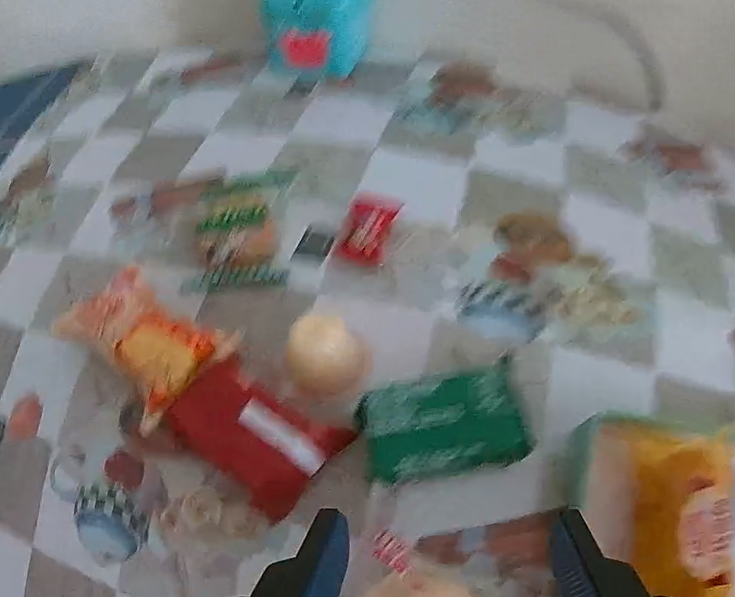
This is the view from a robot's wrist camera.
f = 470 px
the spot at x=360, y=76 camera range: 37.7 centimetres
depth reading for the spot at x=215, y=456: 19.2 centimetres
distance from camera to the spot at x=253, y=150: 32.9 centimetres
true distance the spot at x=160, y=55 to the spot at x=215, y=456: 43.9 centimetres
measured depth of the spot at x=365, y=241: 26.2 centimetres
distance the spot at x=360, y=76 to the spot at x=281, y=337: 25.1 centimetres
